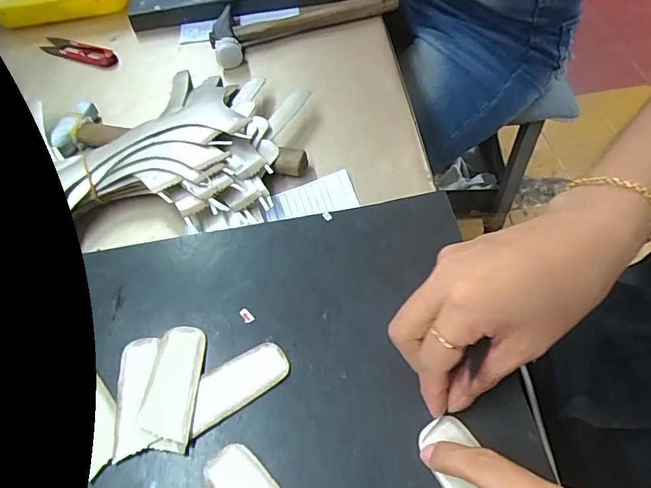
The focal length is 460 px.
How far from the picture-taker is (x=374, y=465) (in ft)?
0.851

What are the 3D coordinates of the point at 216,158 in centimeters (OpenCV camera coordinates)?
(-8.7, -6.8, 36.7)

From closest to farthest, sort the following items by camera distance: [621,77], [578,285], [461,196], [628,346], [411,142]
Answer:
1. [578,285]
2. [628,346]
3. [411,142]
4. [461,196]
5. [621,77]

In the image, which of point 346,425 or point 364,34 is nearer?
point 346,425

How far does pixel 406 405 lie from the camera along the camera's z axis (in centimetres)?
27.4

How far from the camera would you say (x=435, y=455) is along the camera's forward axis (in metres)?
0.245

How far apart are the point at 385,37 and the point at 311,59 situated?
0.094m

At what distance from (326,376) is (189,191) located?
0.605 feet

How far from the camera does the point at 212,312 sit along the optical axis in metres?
0.319

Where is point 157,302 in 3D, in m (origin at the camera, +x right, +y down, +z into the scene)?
(-0.120, 0.042, 0.328)

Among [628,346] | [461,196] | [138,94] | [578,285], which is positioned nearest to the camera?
[578,285]

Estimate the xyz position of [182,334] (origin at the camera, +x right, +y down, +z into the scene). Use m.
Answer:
(-0.096, 0.061, 0.308)

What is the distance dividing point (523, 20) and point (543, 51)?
59mm

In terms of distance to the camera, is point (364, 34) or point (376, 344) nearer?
point (376, 344)

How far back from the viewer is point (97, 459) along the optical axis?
0.271 meters

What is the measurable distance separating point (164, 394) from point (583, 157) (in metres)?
1.316

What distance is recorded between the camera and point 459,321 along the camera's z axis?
0.225 metres

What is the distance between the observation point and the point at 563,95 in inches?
28.09

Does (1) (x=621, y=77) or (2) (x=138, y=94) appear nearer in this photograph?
(2) (x=138, y=94)

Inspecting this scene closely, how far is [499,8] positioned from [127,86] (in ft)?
1.590

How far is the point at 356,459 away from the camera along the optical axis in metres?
0.262

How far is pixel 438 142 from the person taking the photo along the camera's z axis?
0.666m

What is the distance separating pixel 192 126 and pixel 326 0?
271mm
